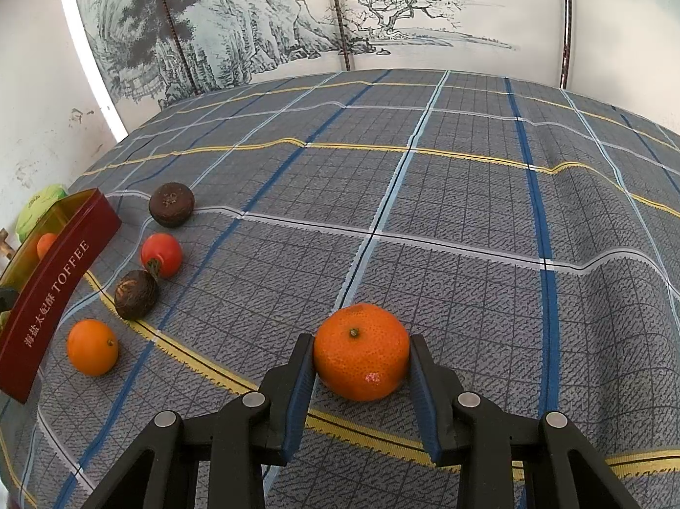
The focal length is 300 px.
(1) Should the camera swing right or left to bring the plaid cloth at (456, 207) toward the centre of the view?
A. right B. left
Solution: A
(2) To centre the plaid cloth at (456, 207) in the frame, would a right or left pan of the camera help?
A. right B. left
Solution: A
